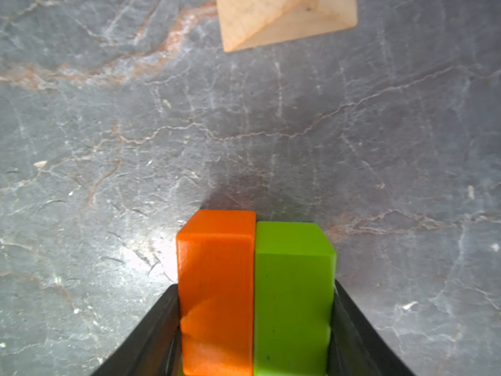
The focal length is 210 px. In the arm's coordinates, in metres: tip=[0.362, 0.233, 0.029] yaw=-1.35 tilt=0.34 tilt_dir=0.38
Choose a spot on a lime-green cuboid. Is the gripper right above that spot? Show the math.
Lime-green cuboid: at (295, 255)
Going straight down, the gripper lands at: (257, 304)
Offset right in the picture ≈ 0.014 m
Offset up in the picture ≈ 0.029 m
Picture right, in the arm's axes = (cos(yaw), sin(yaw)) = (cos(-1.35), sin(-1.35)) = (0.219, -0.976)
Picture up, in the arm's axes = (-sin(yaw), cos(yaw)) = (0.976, 0.219)
Move = offset right · picture right + offset up · picture up = 0.014 · (0.219, -0.976) + 0.029 · (0.976, 0.219) = (0.031, -0.007) m
New position = tip + move = (0.362, 0.233) + (0.031, -0.007) = (0.393, 0.226) m
Length of the move = √(0.031² + (-0.007)²) = 0.032 m
Lined up (within 0.02 m)? 0.032 ≥ 0.02, so no
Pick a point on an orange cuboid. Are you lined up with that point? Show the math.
Orange cuboid: at (216, 238)
Going straight down, the gripper lands at: (257, 304)
Offset right in the picture ≈ -0.016 m
Offset up in the picture ≈ 0.033 m
Picture right, in the arm's axes = (cos(yaw), sin(yaw)) = (cos(-1.35), sin(-1.35)) = (0.219, -0.976)
Picture up, in the arm's axes = (-sin(yaw), cos(yaw)) = (0.976, 0.219)
Move = offset right · picture right + offset up · picture up = -0.016 · (0.219, -0.976) + 0.033 · (0.976, 0.219) = (0.029, 0.023) m
New position = tip + move = (0.362, 0.233) + (0.029, 0.023) = (0.391, 0.256) m
Length of the move = √(0.029² + 0.023²) = 0.037 m
Lined up (within 0.02 m)? 0.037 ≥ 0.02, so no
